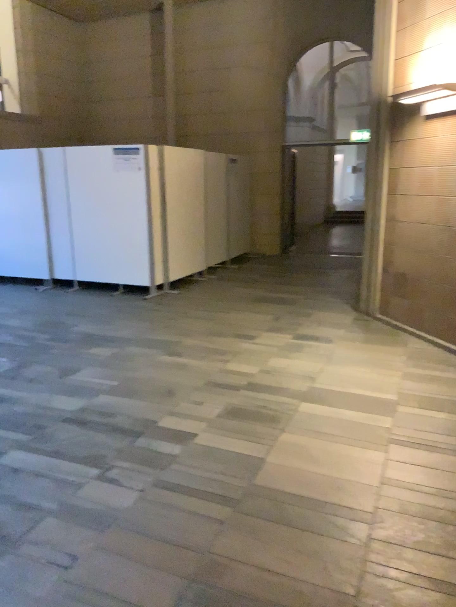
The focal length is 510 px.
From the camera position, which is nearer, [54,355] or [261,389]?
[261,389]

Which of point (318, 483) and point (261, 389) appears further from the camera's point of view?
point (261, 389)

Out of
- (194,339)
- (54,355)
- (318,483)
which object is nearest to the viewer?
(318,483)

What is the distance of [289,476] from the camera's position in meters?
2.59

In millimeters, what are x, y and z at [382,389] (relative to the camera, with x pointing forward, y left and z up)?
(3648, -1115, -661)

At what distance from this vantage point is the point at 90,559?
201 cm

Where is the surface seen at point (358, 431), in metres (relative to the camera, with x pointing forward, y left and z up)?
(3.04, -0.79, -0.81)

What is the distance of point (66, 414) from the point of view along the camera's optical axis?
3.26 metres

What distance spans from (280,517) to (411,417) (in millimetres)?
1336

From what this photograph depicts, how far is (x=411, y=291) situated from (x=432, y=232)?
26.0 inches

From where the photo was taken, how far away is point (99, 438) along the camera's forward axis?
2955 millimetres

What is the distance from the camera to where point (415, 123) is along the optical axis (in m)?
4.67

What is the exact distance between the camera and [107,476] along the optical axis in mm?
2580

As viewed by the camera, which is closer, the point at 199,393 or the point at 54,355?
the point at 199,393

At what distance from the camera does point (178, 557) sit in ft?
6.68

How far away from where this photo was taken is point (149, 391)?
11.9ft

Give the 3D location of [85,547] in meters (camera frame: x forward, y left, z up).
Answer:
(2.08, 0.58, -1.03)

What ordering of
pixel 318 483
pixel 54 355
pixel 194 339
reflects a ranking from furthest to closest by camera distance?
1. pixel 194 339
2. pixel 54 355
3. pixel 318 483

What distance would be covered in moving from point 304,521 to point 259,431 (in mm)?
841

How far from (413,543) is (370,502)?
11.3 inches

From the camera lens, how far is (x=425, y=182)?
4582mm

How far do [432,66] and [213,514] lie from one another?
13.3ft

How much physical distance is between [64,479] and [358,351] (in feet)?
9.08
